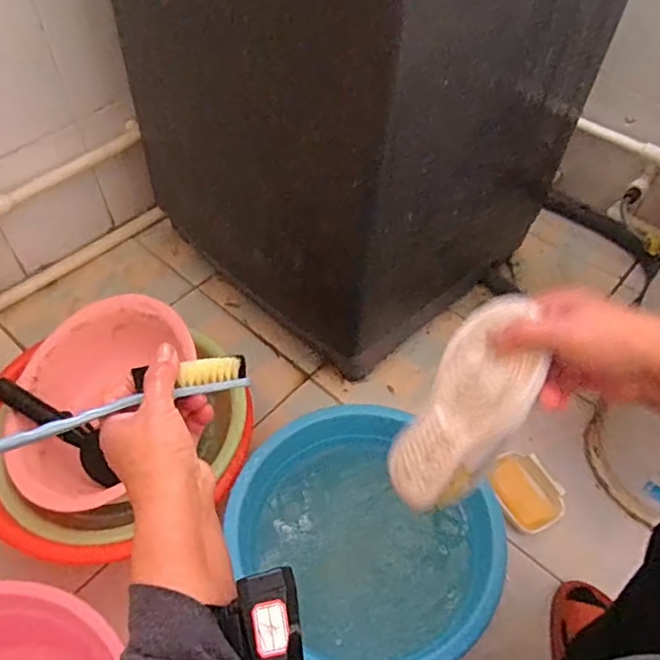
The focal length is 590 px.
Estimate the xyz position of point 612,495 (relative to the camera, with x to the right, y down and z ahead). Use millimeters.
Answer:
(448, 262, 941)

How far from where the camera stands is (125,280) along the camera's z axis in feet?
3.794

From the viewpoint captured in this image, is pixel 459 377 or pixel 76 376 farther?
pixel 76 376

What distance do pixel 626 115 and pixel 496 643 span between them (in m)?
0.973

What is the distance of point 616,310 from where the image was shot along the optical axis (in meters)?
0.407

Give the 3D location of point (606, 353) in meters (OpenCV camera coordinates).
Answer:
(0.180, 0.015, 0.387)

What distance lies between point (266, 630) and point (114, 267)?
3.137ft

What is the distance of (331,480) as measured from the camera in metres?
0.812

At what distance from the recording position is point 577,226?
1.287 m

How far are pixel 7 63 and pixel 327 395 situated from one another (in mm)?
726

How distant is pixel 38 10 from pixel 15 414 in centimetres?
60.5

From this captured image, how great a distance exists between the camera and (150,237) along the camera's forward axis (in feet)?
4.014

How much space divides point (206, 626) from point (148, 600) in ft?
0.127

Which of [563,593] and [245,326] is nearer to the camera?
[563,593]

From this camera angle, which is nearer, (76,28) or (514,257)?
(76,28)

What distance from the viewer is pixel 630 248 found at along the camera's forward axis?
126.6 centimetres

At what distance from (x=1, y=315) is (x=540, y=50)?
3.331 feet

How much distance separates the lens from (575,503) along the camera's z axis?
0.949 metres

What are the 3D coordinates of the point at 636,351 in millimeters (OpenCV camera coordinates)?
(196, 14, 378)

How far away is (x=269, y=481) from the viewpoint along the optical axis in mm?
776

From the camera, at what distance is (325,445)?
0.824 metres

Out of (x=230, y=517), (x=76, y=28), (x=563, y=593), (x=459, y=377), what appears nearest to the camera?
(x=459, y=377)

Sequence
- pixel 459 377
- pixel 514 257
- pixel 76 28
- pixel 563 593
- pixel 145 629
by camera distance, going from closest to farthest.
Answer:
pixel 145 629, pixel 459 377, pixel 563 593, pixel 76 28, pixel 514 257
